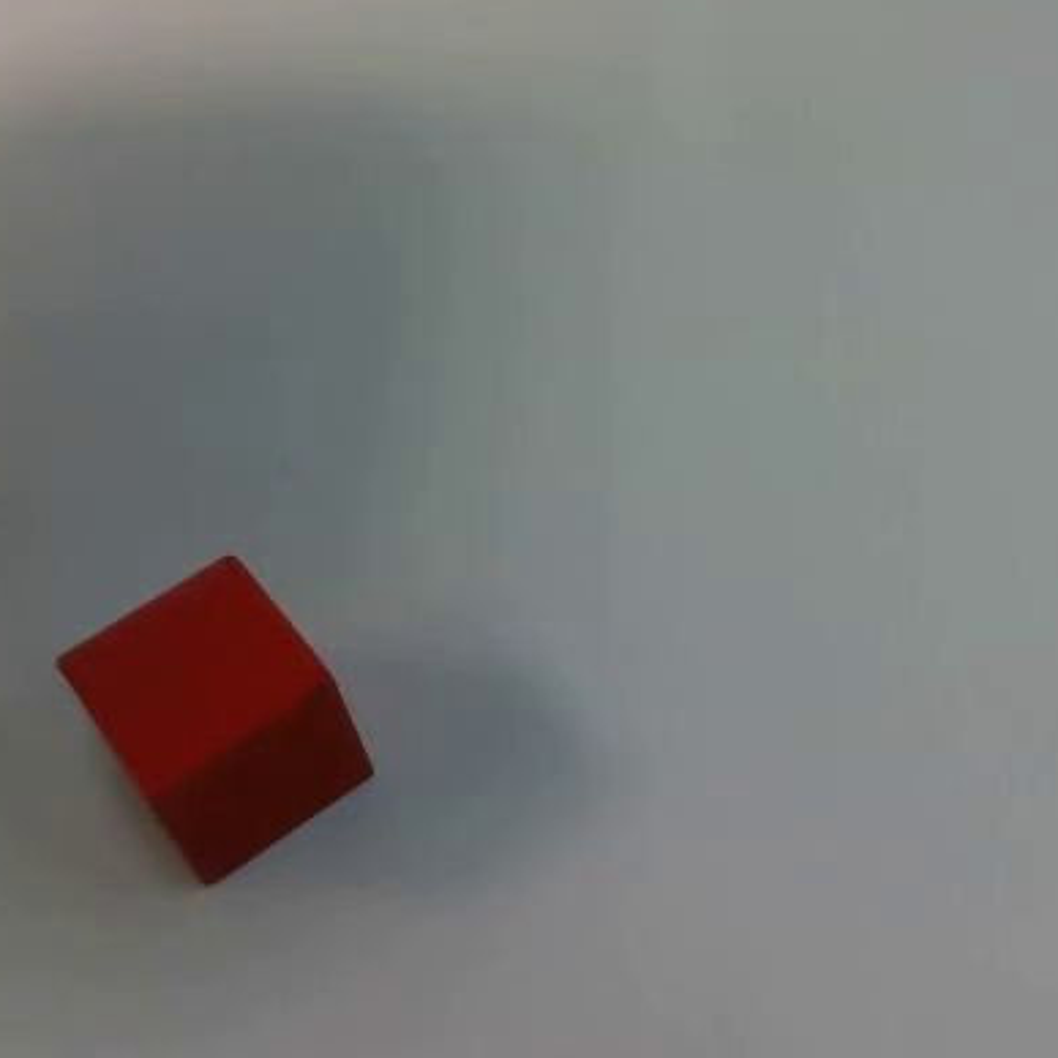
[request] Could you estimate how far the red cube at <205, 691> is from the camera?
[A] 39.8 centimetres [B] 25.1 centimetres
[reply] [A] 39.8 centimetres
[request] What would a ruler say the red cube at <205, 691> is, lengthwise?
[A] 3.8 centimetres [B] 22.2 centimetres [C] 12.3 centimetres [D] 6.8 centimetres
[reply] [D] 6.8 centimetres
